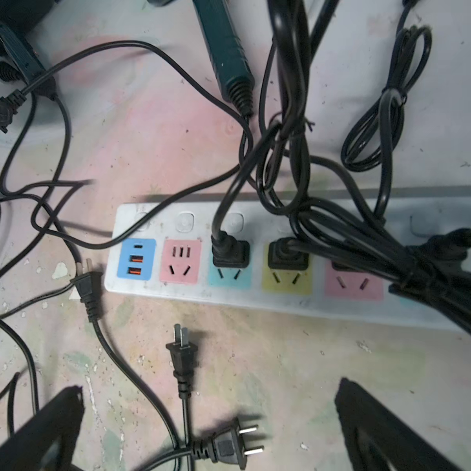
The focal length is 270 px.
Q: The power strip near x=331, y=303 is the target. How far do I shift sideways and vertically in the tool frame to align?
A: Right: 8.5 centimeters; down: 2.4 centimeters.
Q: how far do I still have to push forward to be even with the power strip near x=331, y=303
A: Around 8.0 centimeters.
